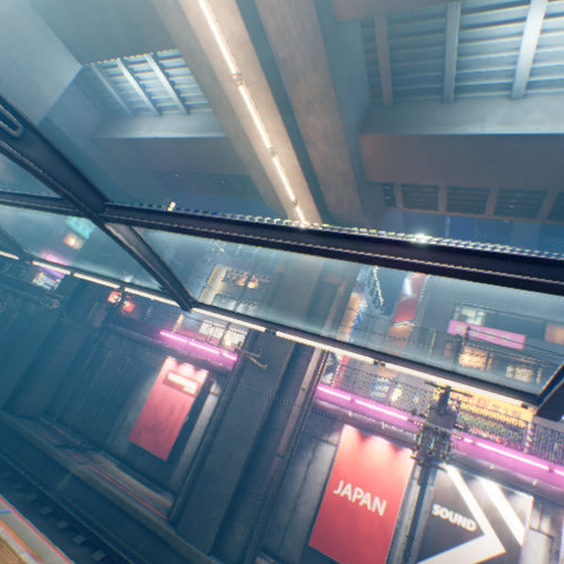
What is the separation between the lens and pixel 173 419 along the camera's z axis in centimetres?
1622

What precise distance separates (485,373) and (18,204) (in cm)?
2572

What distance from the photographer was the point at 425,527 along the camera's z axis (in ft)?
36.8

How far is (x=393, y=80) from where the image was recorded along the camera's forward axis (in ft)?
37.3

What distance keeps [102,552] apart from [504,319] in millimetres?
26454

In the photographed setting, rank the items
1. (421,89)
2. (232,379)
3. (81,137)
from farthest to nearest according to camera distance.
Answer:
1. (81,137)
2. (232,379)
3. (421,89)

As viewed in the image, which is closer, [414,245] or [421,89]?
[414,245]

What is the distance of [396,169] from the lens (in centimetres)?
1240

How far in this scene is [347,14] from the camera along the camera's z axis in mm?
8842

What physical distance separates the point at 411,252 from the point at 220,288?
34892 mm

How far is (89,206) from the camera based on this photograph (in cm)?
588

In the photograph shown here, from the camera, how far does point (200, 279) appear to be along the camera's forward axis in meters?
39.3

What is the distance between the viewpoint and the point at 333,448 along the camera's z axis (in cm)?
1393

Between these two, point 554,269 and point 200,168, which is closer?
point 554,269

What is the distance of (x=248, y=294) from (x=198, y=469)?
938 inches

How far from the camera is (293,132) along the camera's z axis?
36.3 ft

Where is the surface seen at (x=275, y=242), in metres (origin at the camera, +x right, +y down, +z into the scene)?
(-0.09, -0.47, 4.40)

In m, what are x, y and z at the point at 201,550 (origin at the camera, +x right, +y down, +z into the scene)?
(-2.73, 9.08, 11.24)

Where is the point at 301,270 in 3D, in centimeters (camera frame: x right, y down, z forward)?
(84, -42, 1535)

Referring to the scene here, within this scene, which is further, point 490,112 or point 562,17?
point 490,112

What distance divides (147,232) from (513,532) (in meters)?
22.8

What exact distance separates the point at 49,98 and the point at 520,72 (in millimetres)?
14942

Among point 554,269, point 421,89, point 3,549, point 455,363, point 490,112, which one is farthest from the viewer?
point 455,363
